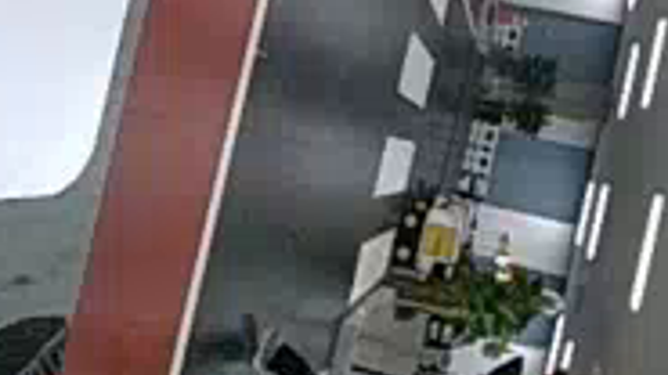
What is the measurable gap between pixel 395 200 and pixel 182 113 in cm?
523.2

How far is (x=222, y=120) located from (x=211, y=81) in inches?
9.24

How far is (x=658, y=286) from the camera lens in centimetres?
728.1

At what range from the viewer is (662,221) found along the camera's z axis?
25.399 feet

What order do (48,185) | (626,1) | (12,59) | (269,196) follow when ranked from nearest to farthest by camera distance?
(12,59) < (48,185) < (269,196) < (626,1)

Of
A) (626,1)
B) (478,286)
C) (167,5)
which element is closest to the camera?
(167,5)

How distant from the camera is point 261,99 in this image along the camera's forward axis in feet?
10.965

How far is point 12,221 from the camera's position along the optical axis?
1.909 m

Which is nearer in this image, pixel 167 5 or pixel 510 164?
pixel 167 5

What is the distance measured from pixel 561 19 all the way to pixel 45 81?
1406.0 cm

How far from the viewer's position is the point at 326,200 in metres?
4.934

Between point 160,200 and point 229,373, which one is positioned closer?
point 160,200

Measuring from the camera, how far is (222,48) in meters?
2.802

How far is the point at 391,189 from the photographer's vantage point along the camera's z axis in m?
7.402

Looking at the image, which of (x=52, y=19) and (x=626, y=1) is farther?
(x=626, y=1)

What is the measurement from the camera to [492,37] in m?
13.663

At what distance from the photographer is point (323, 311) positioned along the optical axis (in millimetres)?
5678

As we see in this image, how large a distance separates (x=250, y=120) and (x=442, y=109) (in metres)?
6.726

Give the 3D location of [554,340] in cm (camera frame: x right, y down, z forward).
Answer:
(368.1, 252.7, 1314.7)

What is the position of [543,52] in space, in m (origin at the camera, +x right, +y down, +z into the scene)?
(3.760, -2.434, 13.692)

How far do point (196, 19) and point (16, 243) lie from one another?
0.960m

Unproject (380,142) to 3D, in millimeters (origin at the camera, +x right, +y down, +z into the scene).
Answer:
(389, -378, 6356)

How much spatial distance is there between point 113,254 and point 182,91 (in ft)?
1.840
